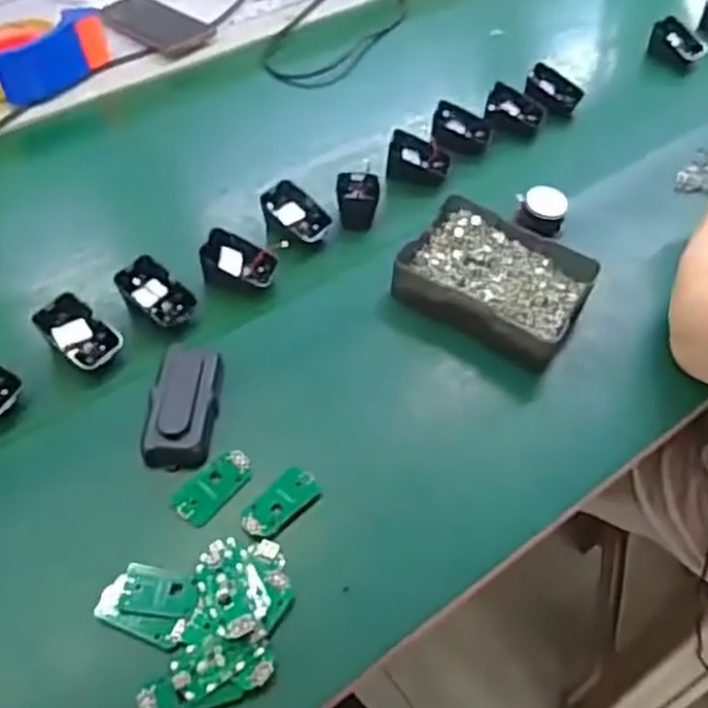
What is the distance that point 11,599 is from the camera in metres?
0.573

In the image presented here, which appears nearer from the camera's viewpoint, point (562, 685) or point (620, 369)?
point (620, 369)

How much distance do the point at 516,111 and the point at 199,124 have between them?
15.62 inches

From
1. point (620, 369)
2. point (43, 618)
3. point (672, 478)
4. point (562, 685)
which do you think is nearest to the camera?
point (43, 618)

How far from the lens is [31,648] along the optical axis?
0.570 m

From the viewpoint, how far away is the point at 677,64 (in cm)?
98.3

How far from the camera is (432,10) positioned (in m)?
1.087

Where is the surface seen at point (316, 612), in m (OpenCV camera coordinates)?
(-0.035, 0.240, 0.701)

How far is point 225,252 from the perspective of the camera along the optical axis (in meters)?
0.710

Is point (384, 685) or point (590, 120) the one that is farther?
point (384, 685)

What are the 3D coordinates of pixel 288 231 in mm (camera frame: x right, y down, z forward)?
(-64, -120, 736)

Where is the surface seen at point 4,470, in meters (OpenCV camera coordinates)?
(-0.273, 0.091, 0.591)

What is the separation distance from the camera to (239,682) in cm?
48.7

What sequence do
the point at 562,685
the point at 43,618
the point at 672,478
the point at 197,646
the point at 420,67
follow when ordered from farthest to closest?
the point at 562,685
the point at 420,67
the point at 672,478
the point at 43,618
the point at 197,646

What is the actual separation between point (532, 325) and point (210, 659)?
0.370 metres

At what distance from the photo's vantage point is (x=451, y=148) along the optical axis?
0.834 m

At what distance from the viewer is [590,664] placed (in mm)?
1164

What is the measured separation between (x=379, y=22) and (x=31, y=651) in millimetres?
868

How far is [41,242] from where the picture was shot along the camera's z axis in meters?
0.912

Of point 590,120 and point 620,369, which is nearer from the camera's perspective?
point 620,369

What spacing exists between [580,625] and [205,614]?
88.3 centimetres

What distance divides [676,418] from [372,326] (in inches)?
11.37

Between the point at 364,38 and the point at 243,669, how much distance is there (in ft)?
2.705
